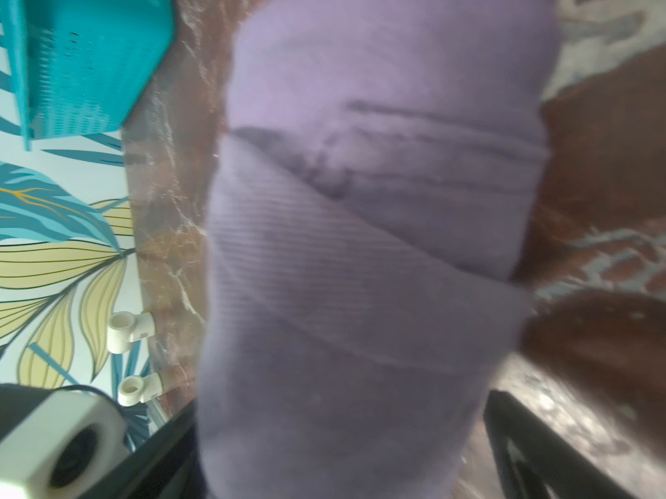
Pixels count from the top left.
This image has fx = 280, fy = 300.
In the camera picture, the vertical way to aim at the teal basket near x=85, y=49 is up.
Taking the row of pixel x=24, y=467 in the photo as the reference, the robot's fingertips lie above it.
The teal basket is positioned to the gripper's left.
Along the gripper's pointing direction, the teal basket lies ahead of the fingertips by 0.23 m.
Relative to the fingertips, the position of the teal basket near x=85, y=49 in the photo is higher.
